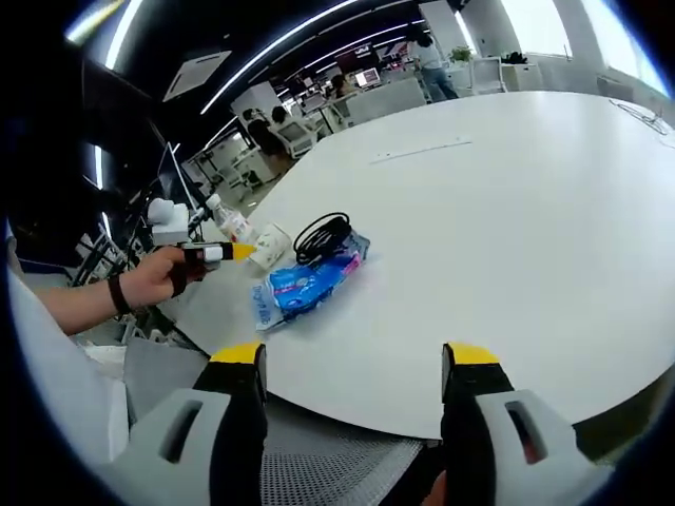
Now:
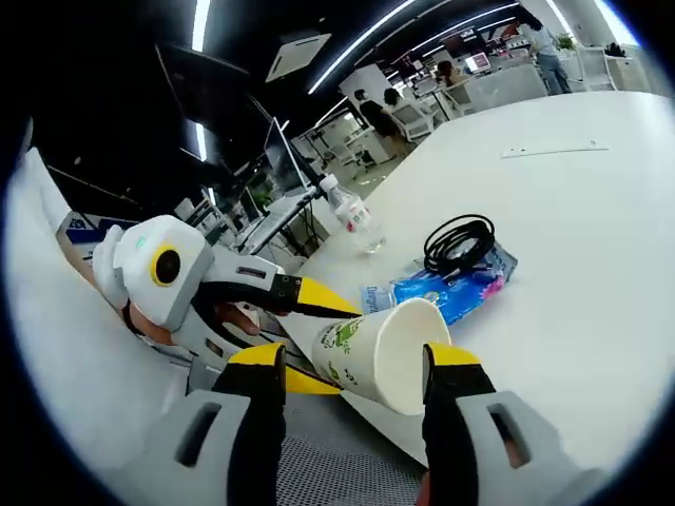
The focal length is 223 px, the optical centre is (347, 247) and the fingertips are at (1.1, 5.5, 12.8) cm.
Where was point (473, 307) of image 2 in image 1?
[335, 284]
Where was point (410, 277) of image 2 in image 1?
[284, 269]
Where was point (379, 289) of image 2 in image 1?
[262, 286]
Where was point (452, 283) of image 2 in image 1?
[318, 267]
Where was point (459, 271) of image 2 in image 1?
[321, 257]
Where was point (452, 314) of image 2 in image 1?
[319, 292]
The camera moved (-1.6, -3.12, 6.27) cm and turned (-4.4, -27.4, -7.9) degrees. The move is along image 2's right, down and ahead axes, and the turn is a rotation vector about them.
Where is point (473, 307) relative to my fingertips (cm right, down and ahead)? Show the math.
Same point in image 1: (335, 284)
Lens distortion: too large to triangulate
Depth by eye ≈ 19.4 cm
Right of the camera ≈ 12.7 cm
Down from the camera ≈ 6.1 cm
From the fingertips = (right, down, depth) - fingertips = (12.7, 6.1, 19.4) - (1.1, 5.5, 12.8) = (11.6, 0.6, 6.6) cm
Is that point where the fingertips would close? no
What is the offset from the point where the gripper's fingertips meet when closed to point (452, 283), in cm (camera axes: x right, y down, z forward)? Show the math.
Same point in image 1: (318, 267)
Lens distortion: too large to triangulate
Depth by eye ≈ 22.6 cm
Right of the camera ≈ 11.7 cm
Down from the camera ≈ 4.0 cm
From the fingertips = (right, down, depth) - fingertips = (11.7, 4.0, 22.6) - (1.1, 5.5, 12.8) = (10.6, -1.5, 9.8) cm
Is that point where the fingertips would close? no
